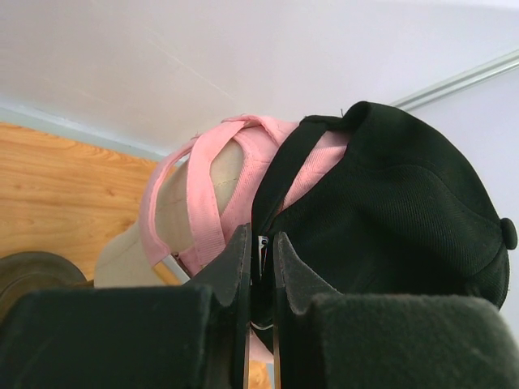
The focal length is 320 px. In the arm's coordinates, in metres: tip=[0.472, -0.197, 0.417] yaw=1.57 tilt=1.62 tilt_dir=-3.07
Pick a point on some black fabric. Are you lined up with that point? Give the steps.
Black fabric: at (401, 219)
Going straight down, the gripper lands at: (203, 258)
Error right in the picture ≈ 0.038 m
Error up in the picture ≈ 0.014 m
Picture right, in the arm's axes = (cos(yaw), sin(yaw)) = (cos(1.57), sin(1.57)) = (0.001, 1.000)
Picture up, in the arm's axes = (-sin(yaw), cos(yaw)) = (-1.000, 0.001)
Move = error right × picture right + error up × picture up = 0.038 × (0.001, 1.000) + 0.014 × (-1.000, 0.001) = (-0.014, 0.038) m
Goal = tip + move = (0.472, -0.197) + (-0.014, 0.038) = (0.458, -0.159) m
Distance to move = √((-0.014)² + 0.038²) = 0.040 m
Lined up (within 0.02 m)? 0.040 ≥ 0.02, so no
